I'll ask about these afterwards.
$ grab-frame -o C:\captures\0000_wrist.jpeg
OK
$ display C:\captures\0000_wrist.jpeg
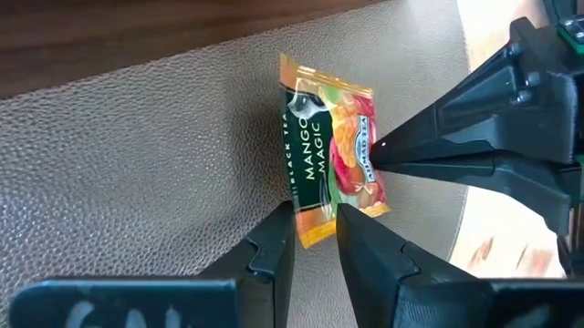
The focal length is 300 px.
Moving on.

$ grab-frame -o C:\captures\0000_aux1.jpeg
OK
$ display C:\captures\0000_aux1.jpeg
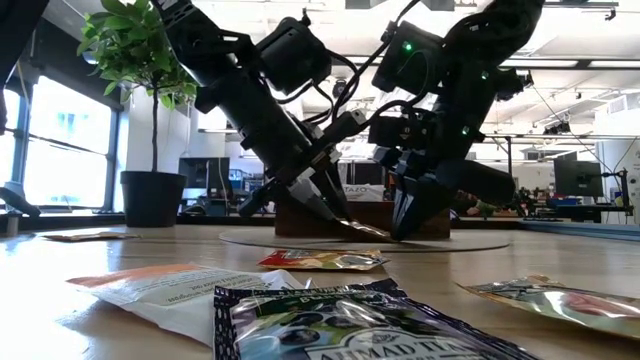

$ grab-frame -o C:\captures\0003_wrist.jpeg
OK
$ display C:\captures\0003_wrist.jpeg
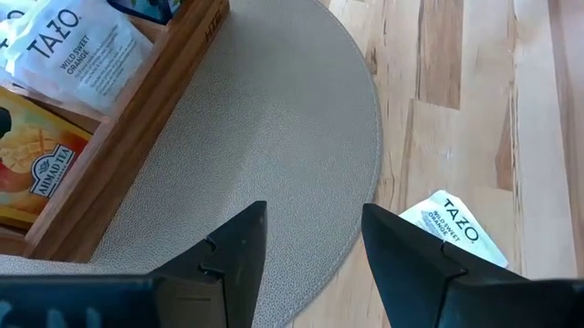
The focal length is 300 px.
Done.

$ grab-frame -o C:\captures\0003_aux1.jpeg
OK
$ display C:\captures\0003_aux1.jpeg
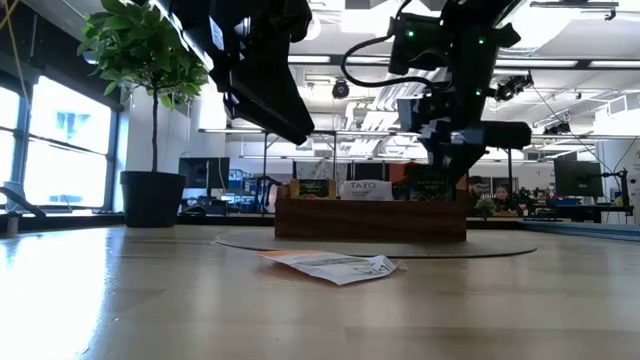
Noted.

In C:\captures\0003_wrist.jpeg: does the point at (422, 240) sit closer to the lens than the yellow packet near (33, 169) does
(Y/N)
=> Y.
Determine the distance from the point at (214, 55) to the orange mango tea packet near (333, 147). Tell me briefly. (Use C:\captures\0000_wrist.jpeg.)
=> Best guess: 5.8 centimetres.
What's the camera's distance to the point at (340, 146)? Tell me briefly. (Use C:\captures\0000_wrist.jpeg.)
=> The camera is 12.7 centimetres from the point at (340, 146).
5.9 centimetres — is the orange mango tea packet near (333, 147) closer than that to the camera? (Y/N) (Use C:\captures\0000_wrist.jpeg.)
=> N.
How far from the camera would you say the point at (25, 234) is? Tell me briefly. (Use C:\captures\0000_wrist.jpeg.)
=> Looks like 7.7 centimetres.
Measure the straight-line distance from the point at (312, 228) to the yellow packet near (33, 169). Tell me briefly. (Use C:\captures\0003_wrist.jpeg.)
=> approx 17.4 centimetres
